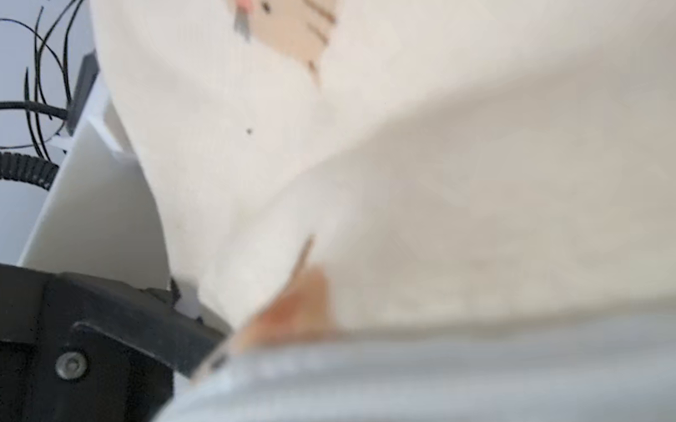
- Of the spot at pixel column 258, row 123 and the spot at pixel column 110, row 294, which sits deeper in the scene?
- The spot at pixel column 110, row 294.
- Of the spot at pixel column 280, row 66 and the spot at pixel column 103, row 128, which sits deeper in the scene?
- The spot at pixel column 103, row 128.
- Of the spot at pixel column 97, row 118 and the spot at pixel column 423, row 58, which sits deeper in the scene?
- The spot at pixel column 97, row 118.
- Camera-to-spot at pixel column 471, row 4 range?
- 0.068 m.
